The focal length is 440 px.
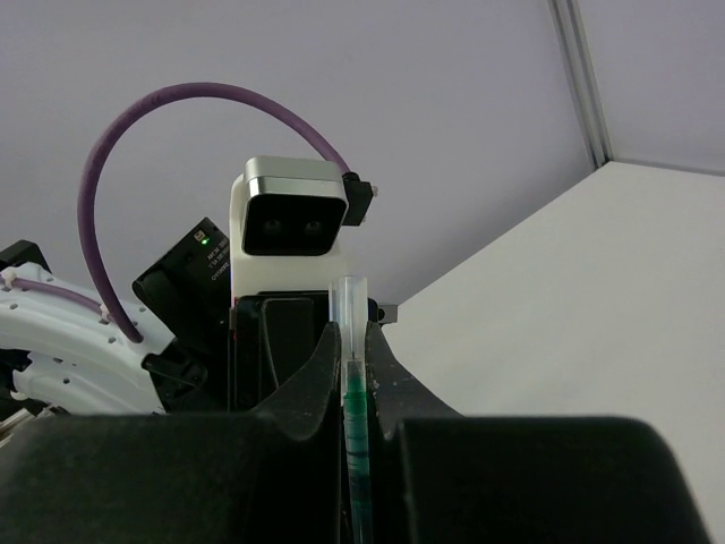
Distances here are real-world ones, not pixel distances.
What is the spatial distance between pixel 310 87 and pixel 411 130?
17.7 centimetres

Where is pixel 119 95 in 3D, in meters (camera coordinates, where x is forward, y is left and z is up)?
(0.578, 0.318, 0.234)

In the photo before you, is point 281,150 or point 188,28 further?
point 281,150

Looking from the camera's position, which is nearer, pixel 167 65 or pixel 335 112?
pixel 167 65

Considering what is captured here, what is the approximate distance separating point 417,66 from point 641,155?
425mm

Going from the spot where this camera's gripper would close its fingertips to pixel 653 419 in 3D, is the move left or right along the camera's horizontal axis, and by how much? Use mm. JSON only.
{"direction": "right", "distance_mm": 274}

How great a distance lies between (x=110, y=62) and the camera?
1.849ft

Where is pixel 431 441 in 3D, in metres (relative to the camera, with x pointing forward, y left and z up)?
(0.034, -0.005, -0.013)

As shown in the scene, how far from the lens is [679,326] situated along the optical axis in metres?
0.47

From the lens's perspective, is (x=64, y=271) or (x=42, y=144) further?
(x=64, y=271)

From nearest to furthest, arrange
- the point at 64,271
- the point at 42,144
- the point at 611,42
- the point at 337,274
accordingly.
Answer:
the point at 337,274 → the point at 42,144 → the point at 64,271 → the point at 611,42

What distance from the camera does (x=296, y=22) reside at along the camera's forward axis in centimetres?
61.6

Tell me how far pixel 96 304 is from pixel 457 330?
45.5cm

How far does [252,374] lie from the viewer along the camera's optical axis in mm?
184

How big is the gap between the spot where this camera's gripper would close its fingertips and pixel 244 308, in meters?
0.06

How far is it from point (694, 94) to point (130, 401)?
0.80 m

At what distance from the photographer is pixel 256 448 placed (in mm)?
34

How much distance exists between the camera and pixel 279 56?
62.4cm

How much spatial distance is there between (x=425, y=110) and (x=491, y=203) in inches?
8.50

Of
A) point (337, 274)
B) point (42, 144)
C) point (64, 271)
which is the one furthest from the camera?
point (64, 271)

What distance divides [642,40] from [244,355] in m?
0.75

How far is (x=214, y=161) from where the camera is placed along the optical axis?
0.64 m

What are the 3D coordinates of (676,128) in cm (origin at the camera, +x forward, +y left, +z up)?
(67.3, -48.6, 22.2)

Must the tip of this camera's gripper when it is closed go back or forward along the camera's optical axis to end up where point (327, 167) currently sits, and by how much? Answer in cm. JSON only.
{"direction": "forward", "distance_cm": 4.0}

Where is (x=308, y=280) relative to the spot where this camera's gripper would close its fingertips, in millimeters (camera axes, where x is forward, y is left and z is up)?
(53, 22, 17)

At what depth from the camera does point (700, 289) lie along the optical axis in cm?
49.4

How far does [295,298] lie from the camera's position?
0.600 feet
